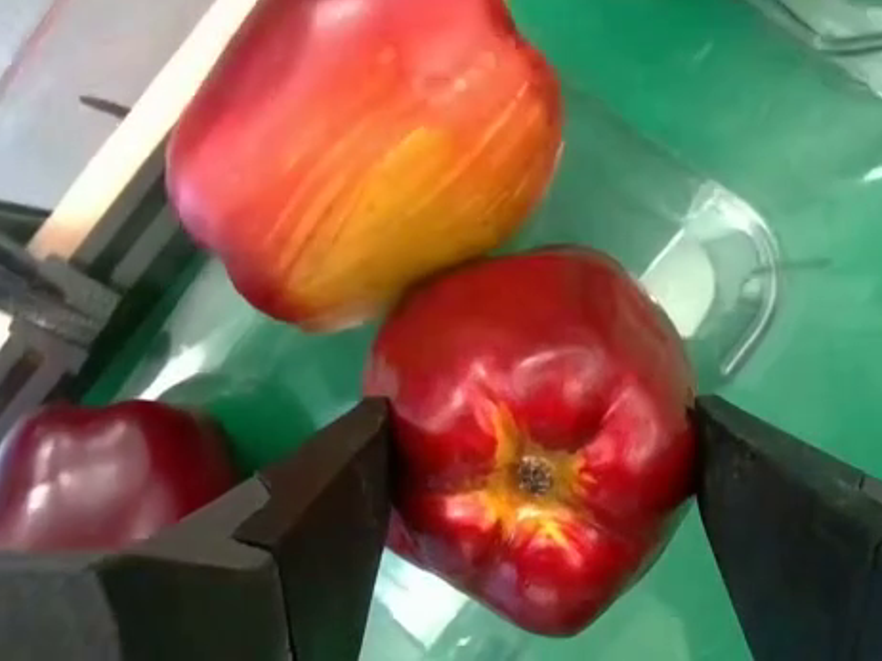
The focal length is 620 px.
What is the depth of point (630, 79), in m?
0.179
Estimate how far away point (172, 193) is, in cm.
12.3
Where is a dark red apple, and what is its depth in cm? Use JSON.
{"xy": [529, 432], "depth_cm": 9.3}
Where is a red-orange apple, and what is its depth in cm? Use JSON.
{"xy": [359, 136], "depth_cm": 11.1}
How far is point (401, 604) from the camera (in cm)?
18.7
